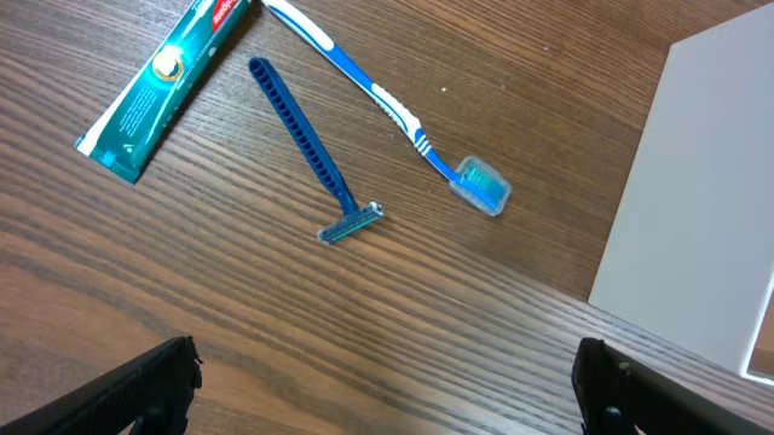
- In the approach direction, what's the distance between the fingertips and the blue razor at pixel (358, 218)? Round it.
- 5 in
- The toothpaste tube is on the left or the right of the end effector?
- left
- gripper to the blue-white toothbrush: go left or go right?
- right
- How should I move, left or right, to get my gripper in line with the blue razor at pixel (358, 218)?
- left
